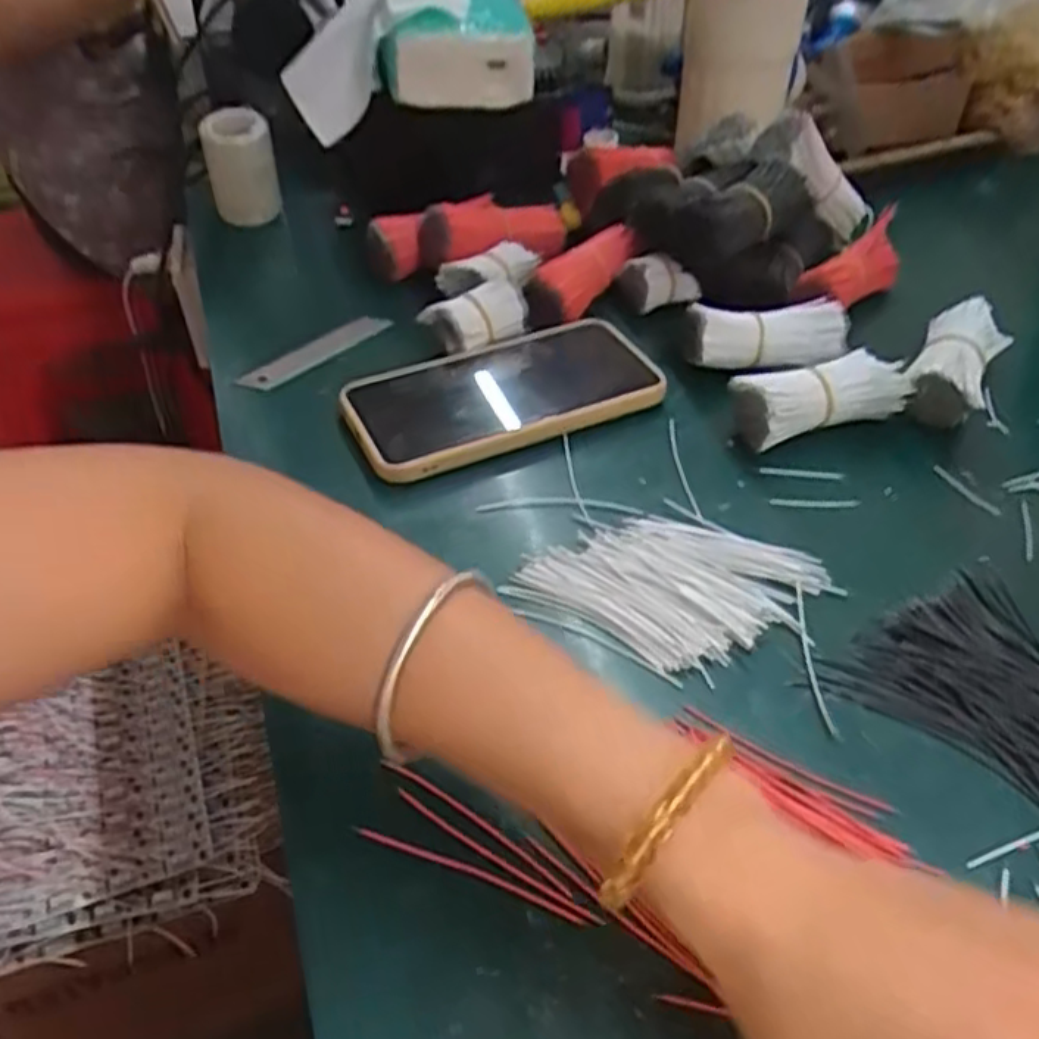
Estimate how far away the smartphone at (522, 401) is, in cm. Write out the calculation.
Opposite edges: (355, 442), (645, 354)
Actual size across the view ~ 16.3 cm
Size in the image = sqrt((645 - 355)**2 + (442 - 354)**2) = 303 px
Focal length ~ 890 px
Depth = focal length * actual size / size in the image = 890 * 16.3 / 303 = 47.9 cm
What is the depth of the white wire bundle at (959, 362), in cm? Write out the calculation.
Opposite edges: (982, 296), (929, 426)
Actual size across the view ~ 7.7 cm
Size in the image = sqrt((982 - 929)**2 + (426 - 296)**2) = 140 px
Depth = focal length * actual size / size in the image = 890 * 7.7 / 140 = 49.0 cm
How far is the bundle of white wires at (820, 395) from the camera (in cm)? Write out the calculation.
Opposite edges: (734, 418), (908, 374)
Actual size across the view ~ 9.4 cm
Size in the image = sqrt((908 - 734)**2 + (418 - 374)**2) = 179 px
Depth = focal length * actual size / size in the image = 890 * 9.4 / 179 = 46.7 cm
